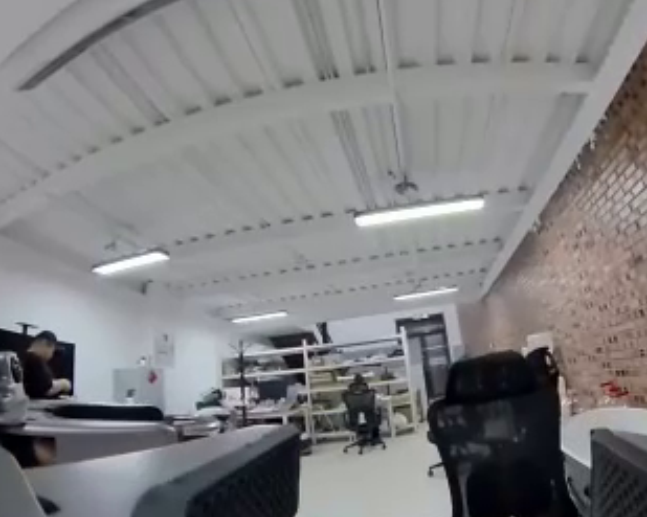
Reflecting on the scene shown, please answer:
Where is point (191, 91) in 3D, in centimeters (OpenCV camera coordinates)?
(-93.1, -109.0, 208.1)

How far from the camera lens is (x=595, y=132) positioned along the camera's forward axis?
4.822 ft

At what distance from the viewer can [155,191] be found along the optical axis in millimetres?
3176

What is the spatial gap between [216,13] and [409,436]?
5.728m

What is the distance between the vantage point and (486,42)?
5.112 ft

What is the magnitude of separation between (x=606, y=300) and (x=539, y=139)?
156.2 centimetres

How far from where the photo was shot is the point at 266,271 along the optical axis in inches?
211.15

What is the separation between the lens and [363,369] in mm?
5161

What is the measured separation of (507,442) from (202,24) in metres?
2.500

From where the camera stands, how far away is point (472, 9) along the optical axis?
1.383 meters

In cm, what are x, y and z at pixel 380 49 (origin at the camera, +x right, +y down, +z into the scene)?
(26.2, -127.2, 173.7)

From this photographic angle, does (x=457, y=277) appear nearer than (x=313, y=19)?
No

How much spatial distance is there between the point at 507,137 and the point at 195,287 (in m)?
5.409

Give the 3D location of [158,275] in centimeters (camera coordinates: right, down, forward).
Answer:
(-271.2, 24.7, 531.5)

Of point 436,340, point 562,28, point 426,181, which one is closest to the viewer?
point 562,28

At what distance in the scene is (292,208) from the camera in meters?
3.534

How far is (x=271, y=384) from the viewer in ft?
18.480

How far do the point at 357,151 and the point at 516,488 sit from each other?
256.9cm

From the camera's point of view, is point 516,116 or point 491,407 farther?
point 516,116

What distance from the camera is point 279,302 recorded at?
19.358 feet

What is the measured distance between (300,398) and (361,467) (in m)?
2.105

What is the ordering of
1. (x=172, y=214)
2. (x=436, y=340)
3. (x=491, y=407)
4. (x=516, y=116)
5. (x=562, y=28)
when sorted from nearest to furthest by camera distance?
(x=491, y=407) < (x=562, y=28) < (x=516, y=116) < (x=172, y=214) < (x=436, y=340)

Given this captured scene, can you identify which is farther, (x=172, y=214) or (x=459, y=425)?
(x=172, y=214)
